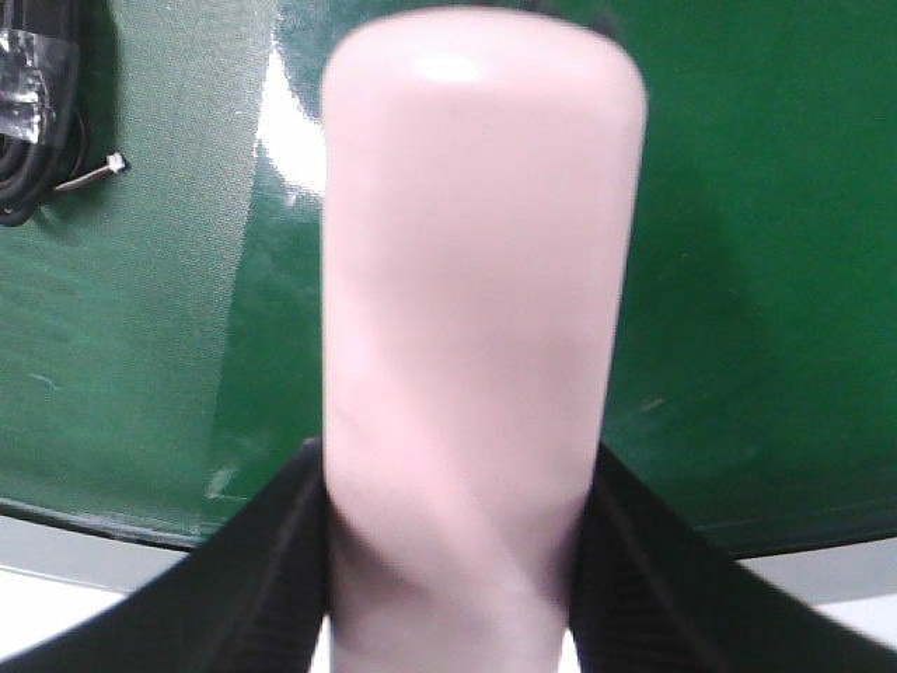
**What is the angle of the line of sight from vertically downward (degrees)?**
13

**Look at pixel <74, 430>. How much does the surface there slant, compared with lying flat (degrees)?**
0

